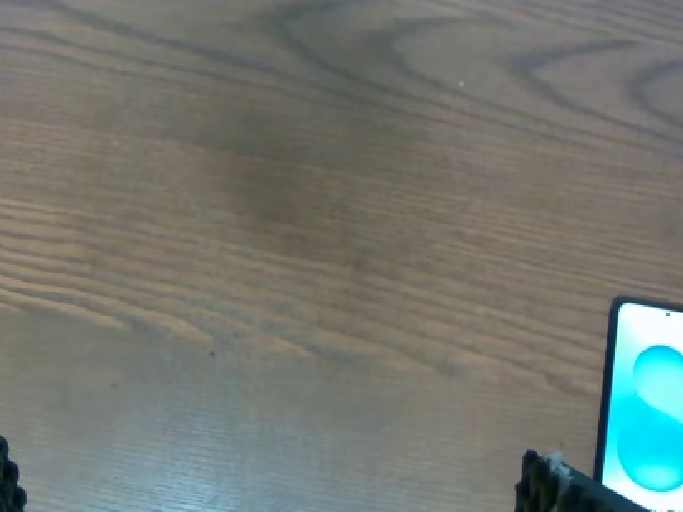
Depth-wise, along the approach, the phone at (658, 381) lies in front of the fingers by 244 millimetres.
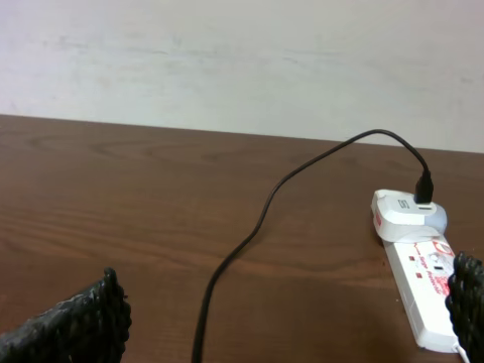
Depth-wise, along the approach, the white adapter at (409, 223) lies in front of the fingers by 207 millimetres.
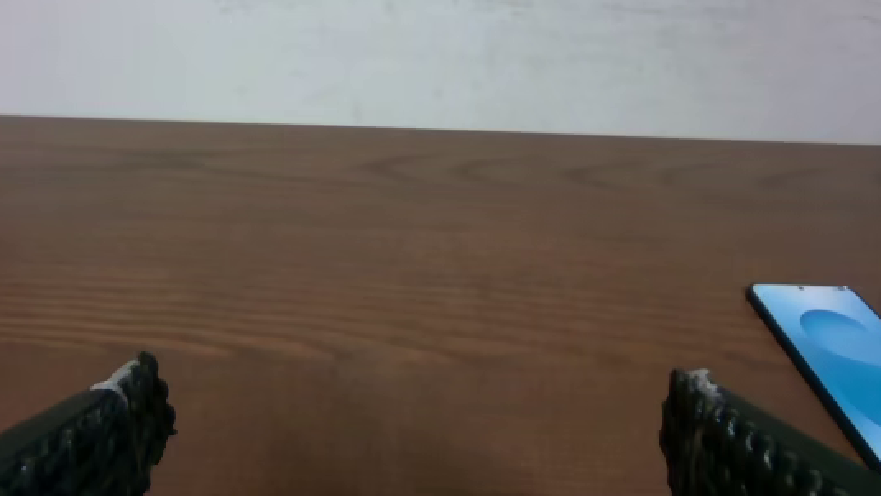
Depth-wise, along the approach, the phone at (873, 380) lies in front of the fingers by 163 millimetres.
